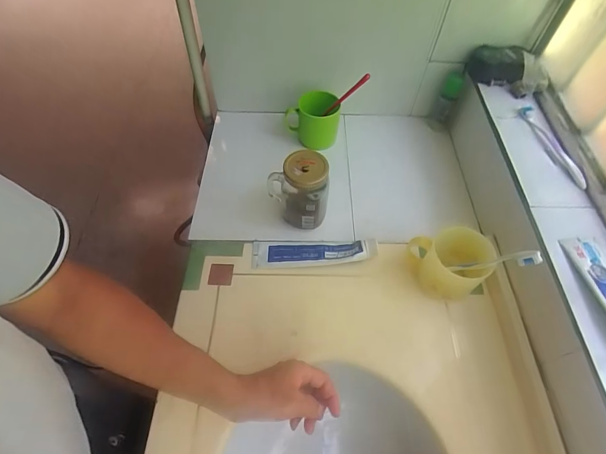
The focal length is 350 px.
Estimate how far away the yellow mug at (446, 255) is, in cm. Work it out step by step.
Edges: (407, 256), (497, 255)
Actual span ≈ 14.2 cm
Apparent span = √((497 − 407)² + (256 − 255)²) = 90 px
Depth = focal length × actual span ÷ apparent span = 350 × 14.2 ÷ 90 = 55.2 cm
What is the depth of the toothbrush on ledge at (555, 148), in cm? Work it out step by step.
Edges: (522, 106), (585, 190)
Actual span ≈ 17.3 cm
Apparent span = √((585 − 522)² + (190 − 106)²) = 105 px
Depth = focal length × actual span ÷ apparent span = 350 × 17.3 ÷ 105 = 57.7 cm
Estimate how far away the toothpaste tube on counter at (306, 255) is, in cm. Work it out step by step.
Edges: (251, 255), (376, 253)
Actual span ≈ 21.8 cm
Apparent span = √((376 − 251)² + (255 − 253)²) = 125 px
Depth = focal length × actual span ÷ apparent span = 350 × 21.8 ÷ 125 = 61.0 cm
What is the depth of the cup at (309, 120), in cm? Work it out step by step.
Edges: (312, 90), (312, 149)
Actual span ≈ 12.8 cm
Apparent span = 149 − 90 = 59 px
Depth = focal length × actual span ÷ apparent span = 350 × 12.8 ÷ 59 = 75.9 cm
